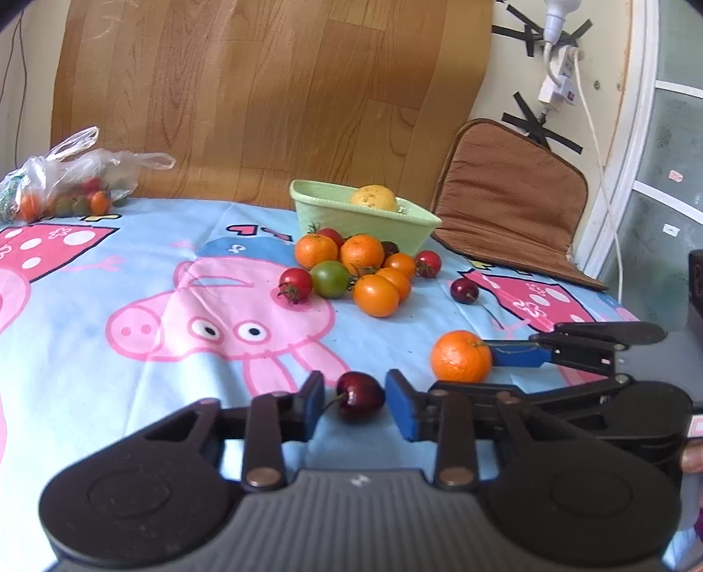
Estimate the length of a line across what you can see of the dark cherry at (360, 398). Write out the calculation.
Actual size ~ 2.4 cm
Opposite edges: (357, 372), (364, 419)
Apparent size = sqrt((364 - 357)**2 + (419 - 372)**2) = 48 px
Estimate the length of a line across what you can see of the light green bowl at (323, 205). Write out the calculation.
Actual size ~ 15.4 cm
Opposite edges: (294, 203), (432, 231)
Apparent size = sqrt((432 - 294)**2 + (231 - 203)**2) = 141 px
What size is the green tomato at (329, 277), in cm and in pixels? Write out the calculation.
Actual size ~ 2.8 cm
Opposite edges: (329, 261), (329, 298)
Apparent size = 298 - 261 = 37 px
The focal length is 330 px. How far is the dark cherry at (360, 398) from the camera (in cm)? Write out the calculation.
Depth = focal length * actual size / apparent size = 330 * 2.4 / 48 = 16.5 cm
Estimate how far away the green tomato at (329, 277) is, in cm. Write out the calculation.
Depth = focal length * actual size / apparent size = 330 * 2.8 / 37 = 25.0 cm
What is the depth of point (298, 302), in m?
0.240
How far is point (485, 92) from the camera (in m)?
0.458
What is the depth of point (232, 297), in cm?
22.6
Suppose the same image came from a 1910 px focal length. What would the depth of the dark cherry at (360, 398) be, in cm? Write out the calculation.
Depth = focal length * actual size / apparent size = 1910 * 2.4 / 48 = 95.5 cm
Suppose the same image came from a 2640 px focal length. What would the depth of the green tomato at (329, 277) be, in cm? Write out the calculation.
Depth = focal length * actual size / apparent size = 2640 * 2.8 / 37 = 199.8 cm
